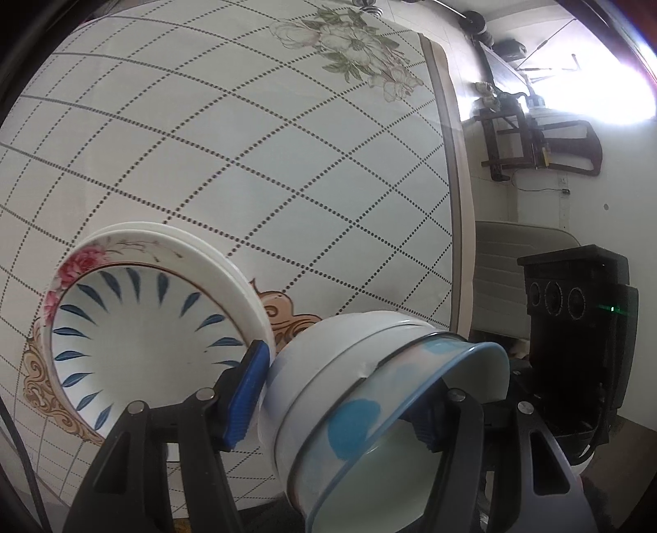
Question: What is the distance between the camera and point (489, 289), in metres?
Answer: Its depth is about 0.748 metres.

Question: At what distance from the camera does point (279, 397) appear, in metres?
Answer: 0.100 metres, roughly.

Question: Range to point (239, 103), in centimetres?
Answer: The camera is 16.1 centimetres from point (239, 103).

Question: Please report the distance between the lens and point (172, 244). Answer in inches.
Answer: I'd say 5.2 inches.

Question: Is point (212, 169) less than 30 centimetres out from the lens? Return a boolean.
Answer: true

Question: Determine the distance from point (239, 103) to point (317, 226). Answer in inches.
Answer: Close to 5.1 inches.

